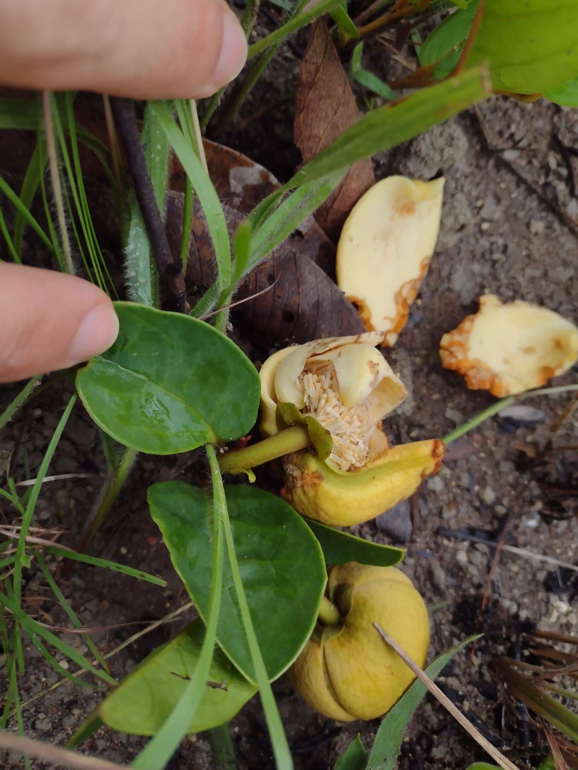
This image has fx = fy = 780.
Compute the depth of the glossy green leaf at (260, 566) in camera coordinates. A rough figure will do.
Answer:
0.14 m.
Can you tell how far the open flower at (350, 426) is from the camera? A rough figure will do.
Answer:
0.15 m.
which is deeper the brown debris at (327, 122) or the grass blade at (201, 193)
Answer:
The brown debris.
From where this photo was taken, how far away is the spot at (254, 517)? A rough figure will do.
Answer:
0.15 m.
